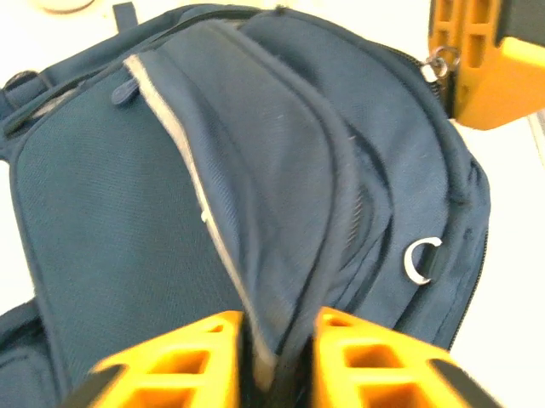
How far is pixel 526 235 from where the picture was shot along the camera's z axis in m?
0.26

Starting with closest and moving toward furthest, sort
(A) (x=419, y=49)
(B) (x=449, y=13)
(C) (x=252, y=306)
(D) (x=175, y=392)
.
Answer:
(D) (x=175, y=392) < (C) (x=252, y=306) < (B) (x=449, y=13) < (A) (x=419, y=49)

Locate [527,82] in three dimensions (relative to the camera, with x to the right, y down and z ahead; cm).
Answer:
(8.0, -3.7, 10.2)

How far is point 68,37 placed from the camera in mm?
364

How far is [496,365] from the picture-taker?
0.723 ft

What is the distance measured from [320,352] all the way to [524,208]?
0.956 feet

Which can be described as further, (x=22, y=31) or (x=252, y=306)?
(x=22, y=31)

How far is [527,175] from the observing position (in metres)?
0.29

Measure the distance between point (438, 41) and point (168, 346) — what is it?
0.15m

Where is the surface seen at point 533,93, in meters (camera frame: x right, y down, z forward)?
(0.085, -0.035, 0.105)

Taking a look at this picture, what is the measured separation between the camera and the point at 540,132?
307 millimetres

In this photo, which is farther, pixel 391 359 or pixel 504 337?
pixel 504 337

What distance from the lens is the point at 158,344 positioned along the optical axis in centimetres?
7.1

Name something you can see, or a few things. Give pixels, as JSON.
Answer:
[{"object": "student bag", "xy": [255, 170]}]

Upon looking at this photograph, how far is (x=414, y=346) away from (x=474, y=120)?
0.10m

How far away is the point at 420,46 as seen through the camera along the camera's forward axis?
36.1 centimetres

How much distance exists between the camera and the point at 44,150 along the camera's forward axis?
0.681ft
